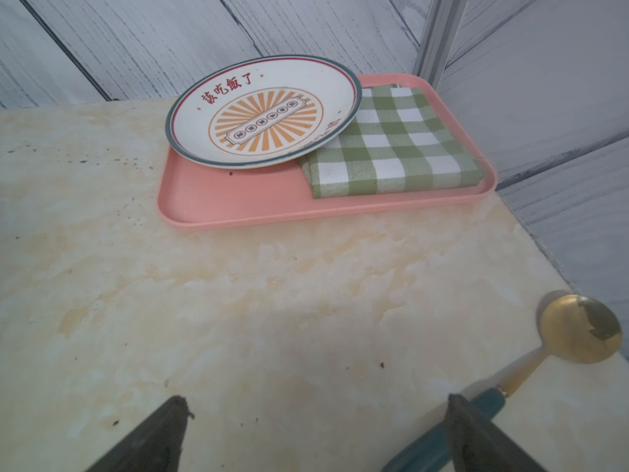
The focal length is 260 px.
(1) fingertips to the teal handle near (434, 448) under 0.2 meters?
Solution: Yes
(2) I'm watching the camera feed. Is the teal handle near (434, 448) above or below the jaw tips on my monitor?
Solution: The teal handle near (434, 448) appears below the jaw tips in the frame.
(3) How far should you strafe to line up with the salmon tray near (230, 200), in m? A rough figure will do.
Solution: Approximately 0.08 meters to the left.
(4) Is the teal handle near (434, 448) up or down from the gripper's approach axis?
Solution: Go down.
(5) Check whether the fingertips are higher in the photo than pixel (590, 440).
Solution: Yes.
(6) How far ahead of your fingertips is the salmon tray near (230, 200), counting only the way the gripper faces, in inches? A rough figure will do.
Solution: 6 inches from the fingertips.
